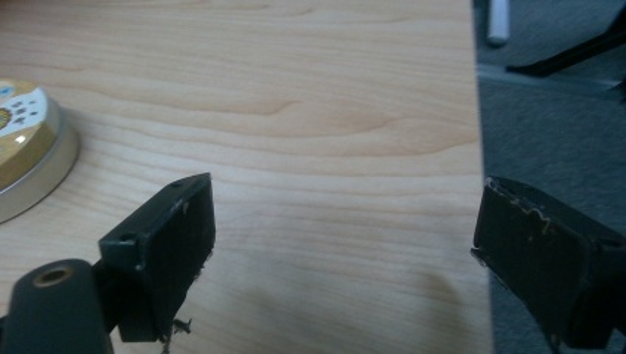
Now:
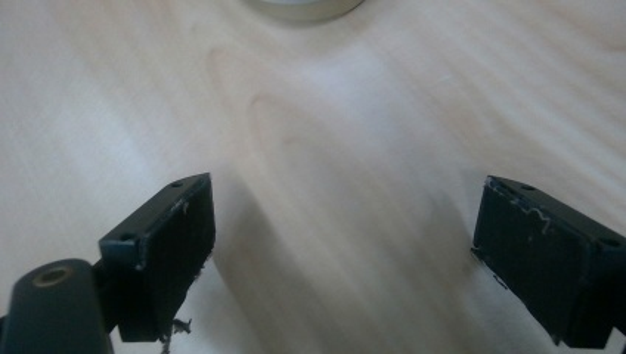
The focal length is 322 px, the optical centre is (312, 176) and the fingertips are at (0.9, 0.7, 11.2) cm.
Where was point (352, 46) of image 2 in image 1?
[67, 214]
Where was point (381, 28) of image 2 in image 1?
[89, 188]
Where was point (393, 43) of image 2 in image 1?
[106, 192]
